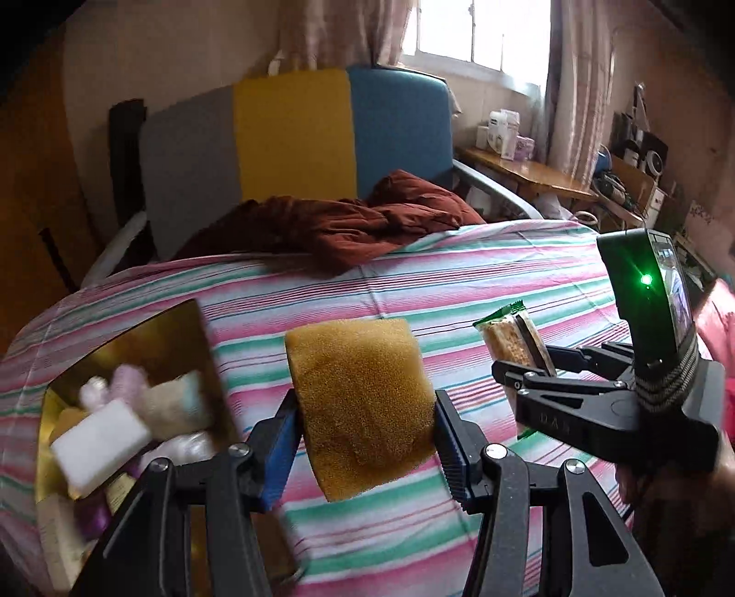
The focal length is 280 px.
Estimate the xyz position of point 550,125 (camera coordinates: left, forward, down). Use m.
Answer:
(-1.010, 1.030, -1.085)

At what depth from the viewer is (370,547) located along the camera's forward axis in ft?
0.540

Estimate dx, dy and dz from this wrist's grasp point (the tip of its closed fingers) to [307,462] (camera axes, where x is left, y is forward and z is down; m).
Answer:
(0.050, 0.085, 0.083)

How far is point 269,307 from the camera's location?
0.349 meters

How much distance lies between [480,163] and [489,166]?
0.063 meters

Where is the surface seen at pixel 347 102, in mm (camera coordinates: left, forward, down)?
(61, 706, -703)

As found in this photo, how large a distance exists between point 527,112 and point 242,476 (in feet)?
5.669

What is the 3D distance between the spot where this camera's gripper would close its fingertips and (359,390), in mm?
26

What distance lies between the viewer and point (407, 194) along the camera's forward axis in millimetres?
633

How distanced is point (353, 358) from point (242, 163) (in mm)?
909

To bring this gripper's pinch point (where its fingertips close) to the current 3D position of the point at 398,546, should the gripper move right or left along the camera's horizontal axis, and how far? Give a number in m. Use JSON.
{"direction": "right", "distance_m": 0.024}

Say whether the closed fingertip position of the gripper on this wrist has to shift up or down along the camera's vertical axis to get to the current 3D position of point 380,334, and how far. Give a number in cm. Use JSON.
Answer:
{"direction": "up", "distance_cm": 3.0}

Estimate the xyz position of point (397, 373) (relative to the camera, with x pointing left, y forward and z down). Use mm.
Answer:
(-12, 111, 20)

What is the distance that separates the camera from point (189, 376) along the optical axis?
8.69 inches

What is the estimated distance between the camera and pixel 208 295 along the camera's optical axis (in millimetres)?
368

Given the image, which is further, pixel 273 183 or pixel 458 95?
pixel 458 95

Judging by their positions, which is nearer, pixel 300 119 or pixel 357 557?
pixel 357 557

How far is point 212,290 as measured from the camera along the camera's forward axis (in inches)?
14.74

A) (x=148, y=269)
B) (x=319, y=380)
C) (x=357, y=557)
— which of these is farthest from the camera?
(x=148, y=269)

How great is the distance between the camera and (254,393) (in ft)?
0.861

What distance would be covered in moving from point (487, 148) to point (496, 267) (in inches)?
43.68

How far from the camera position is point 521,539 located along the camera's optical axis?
0.136 feet

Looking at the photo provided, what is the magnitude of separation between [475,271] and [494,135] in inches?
44.20

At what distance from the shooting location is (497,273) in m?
0.408

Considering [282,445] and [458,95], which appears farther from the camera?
[458,95]

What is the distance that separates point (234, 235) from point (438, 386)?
18.22 inches

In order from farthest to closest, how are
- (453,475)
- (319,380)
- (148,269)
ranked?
(148,269) → (319,380) → (453,475)
